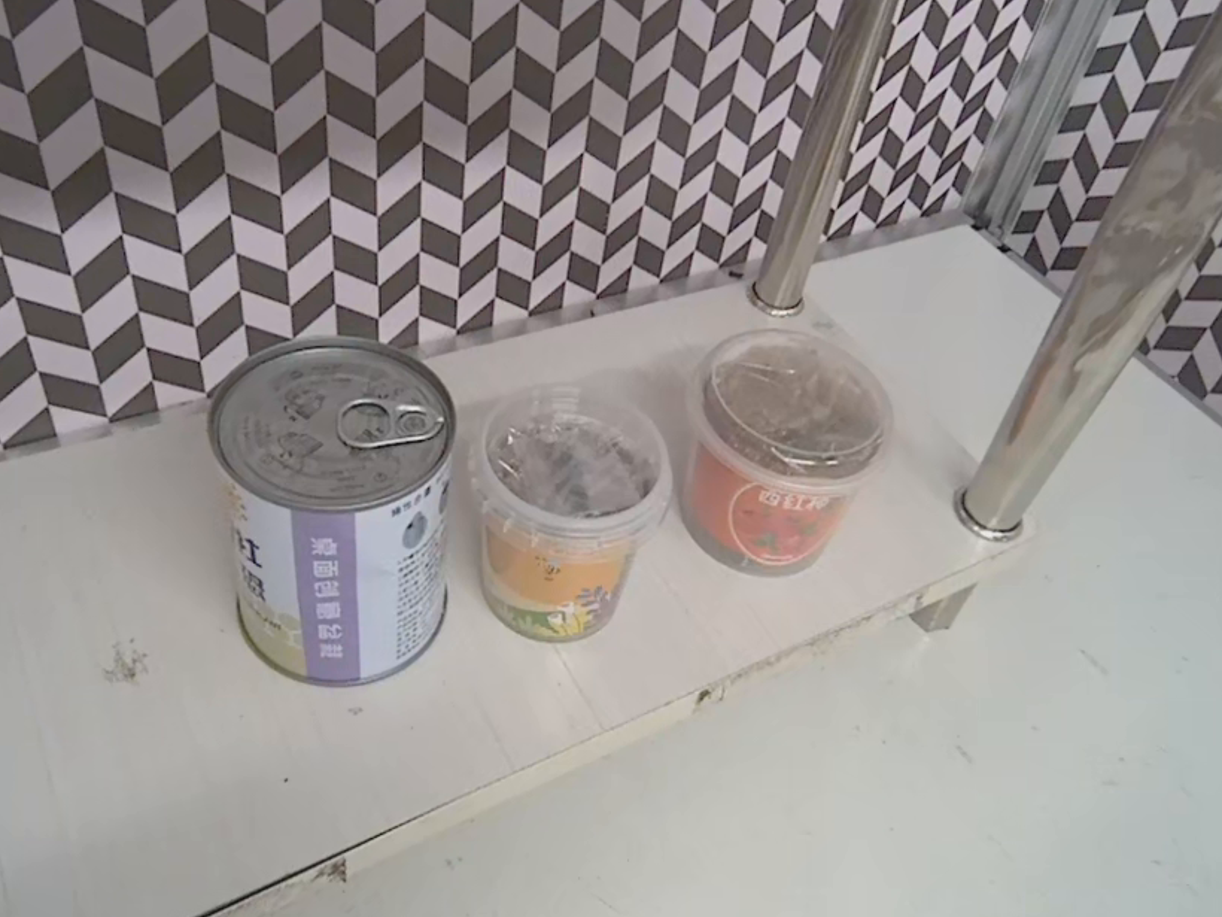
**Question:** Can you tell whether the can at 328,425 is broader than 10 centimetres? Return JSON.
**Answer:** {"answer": false}

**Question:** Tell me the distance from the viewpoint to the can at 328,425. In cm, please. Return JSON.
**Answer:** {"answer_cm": 30.8}

